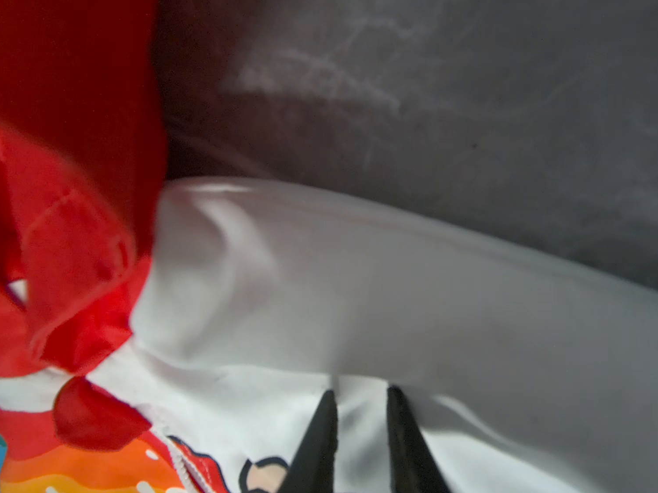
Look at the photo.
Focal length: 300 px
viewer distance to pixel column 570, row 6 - 4.5 centimetres
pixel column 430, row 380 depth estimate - 7.7 centimetres
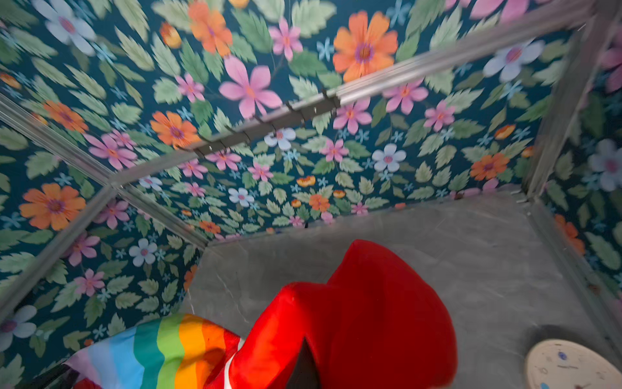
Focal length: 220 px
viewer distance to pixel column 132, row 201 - 76.0 centimetres
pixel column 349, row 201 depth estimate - 68.8 centimetres
